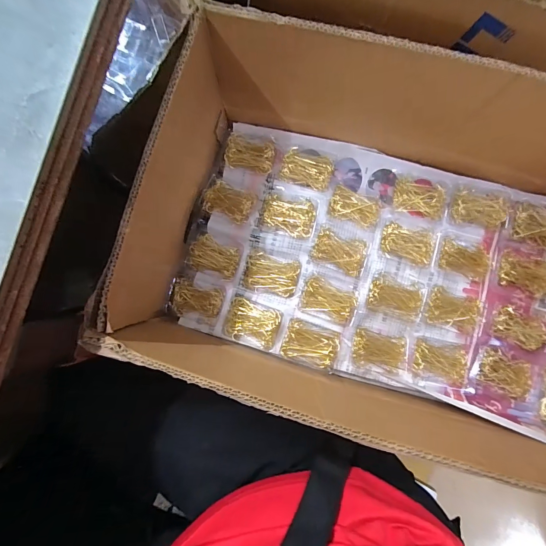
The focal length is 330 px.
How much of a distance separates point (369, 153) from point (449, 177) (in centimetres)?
11.5

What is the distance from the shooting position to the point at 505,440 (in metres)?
0.37

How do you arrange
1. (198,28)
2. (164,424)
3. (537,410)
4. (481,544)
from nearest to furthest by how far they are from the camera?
(198,28) < (164,424) < (537,410) < (481,544)

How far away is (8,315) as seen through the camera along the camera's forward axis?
22.8 cm

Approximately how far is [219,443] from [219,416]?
0.03 m

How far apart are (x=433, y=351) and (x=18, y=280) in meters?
0.45

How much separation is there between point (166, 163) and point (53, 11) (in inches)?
5.05

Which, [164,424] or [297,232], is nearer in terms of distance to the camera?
[164,424]

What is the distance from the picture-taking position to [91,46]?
23.5cm

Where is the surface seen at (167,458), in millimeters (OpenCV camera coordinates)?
(-113, 199, 355)

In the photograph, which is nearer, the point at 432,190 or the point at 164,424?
the point at 164,424

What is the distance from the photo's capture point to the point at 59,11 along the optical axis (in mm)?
228

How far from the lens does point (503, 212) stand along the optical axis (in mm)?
455

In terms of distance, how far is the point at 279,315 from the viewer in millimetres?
452

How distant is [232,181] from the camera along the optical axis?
48.6cm

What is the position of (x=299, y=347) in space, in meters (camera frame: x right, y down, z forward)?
(0.036, 0.101, 0.448)

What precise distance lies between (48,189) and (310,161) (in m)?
0.33

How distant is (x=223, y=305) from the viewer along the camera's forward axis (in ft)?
1.50

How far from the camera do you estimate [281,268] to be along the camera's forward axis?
1.508 ft

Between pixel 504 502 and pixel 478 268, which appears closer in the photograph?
pixel 478 268

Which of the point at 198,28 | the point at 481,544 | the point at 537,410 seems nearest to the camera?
the point at 198,28

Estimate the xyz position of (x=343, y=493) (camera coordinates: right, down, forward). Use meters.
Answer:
(0.065, 0.203, 0.305)

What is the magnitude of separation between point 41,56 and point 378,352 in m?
0.45
